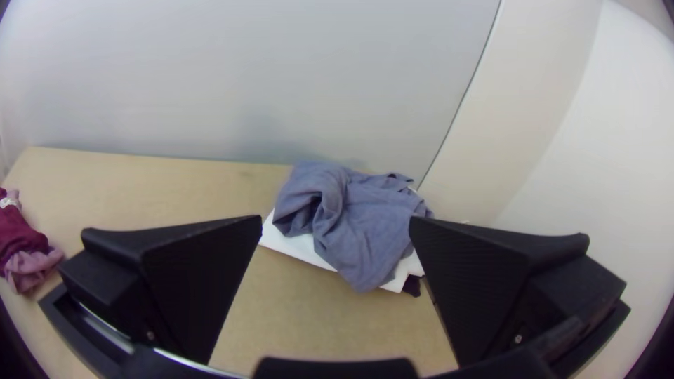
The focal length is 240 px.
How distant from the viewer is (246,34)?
405 mm

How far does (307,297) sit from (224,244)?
0.31 meters

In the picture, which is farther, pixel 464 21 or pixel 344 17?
pixel 464 21

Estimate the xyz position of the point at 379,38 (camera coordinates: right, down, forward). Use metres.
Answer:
(0.093, -0.272, 0.485)

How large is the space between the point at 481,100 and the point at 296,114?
0.58m

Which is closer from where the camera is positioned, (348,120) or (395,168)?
(348,120)

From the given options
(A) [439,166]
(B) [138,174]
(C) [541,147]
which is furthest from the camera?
(C) [541,147]

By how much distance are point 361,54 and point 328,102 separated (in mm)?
137

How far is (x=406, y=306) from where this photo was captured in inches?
13.33

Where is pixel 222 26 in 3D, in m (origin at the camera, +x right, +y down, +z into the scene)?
(-0.225, -0.263, 0.379)

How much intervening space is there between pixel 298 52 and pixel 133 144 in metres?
0.47

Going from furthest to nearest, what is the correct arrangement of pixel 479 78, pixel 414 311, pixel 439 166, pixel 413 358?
pixel 439 166 → pixel 479 78 → pixel 414 311 → pixel 413 358

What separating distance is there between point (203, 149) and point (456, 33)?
0.71 meters

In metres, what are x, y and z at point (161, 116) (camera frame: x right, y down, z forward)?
(-0.409, -0.104, 0.443)

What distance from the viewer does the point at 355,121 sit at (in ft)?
2.00

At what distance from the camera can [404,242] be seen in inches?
12.44

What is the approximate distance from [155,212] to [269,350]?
1.035 ft

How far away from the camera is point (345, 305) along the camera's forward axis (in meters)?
0.32

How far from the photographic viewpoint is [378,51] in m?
0.51

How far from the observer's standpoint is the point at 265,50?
43.9 cm

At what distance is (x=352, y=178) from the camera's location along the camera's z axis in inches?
16.98

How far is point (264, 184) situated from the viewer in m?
0.49

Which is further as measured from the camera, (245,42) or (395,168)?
(395,168)
